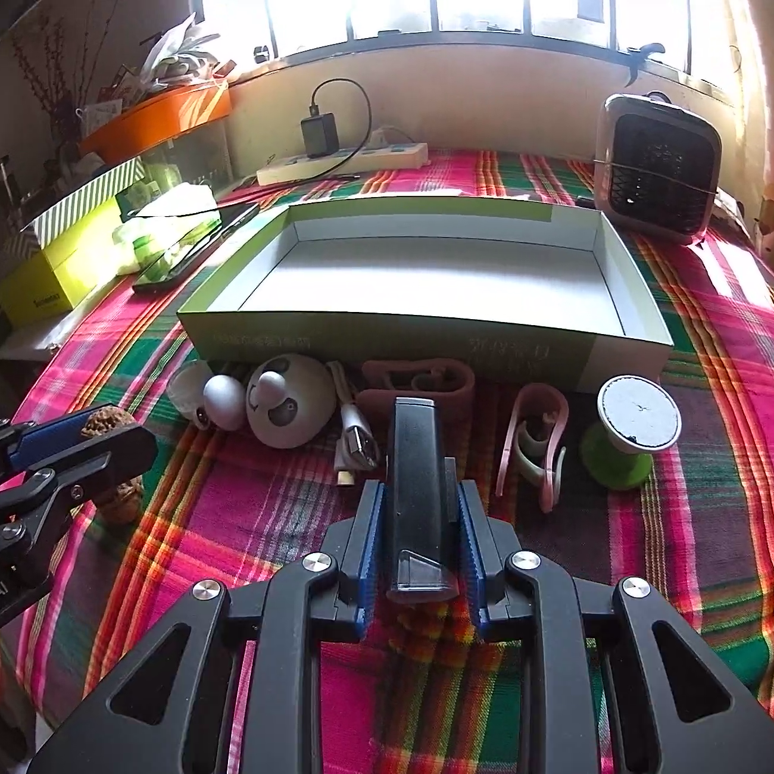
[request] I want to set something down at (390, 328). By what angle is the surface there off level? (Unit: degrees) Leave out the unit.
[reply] 86
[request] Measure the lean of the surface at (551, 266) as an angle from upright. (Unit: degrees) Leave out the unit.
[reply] 88
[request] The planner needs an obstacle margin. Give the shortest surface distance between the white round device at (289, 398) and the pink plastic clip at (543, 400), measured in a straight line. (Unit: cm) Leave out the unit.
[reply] 7.0
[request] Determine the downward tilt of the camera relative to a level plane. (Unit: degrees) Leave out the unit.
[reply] 47
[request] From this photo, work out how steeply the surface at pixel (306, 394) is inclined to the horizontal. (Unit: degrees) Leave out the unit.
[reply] 27
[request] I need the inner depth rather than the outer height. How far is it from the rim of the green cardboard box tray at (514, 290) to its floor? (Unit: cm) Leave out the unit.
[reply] 3.5
